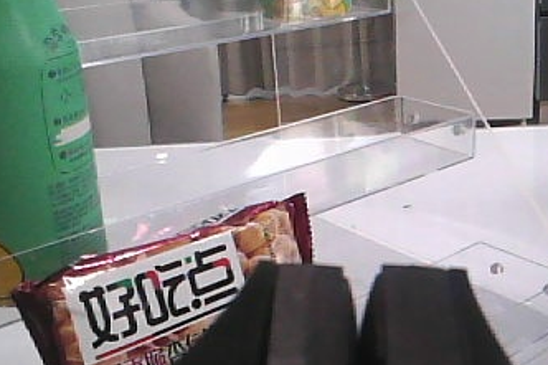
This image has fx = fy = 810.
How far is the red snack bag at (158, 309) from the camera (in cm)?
37.1
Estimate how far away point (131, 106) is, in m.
1.539
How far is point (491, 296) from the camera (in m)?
0.564
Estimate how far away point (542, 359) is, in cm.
48.7
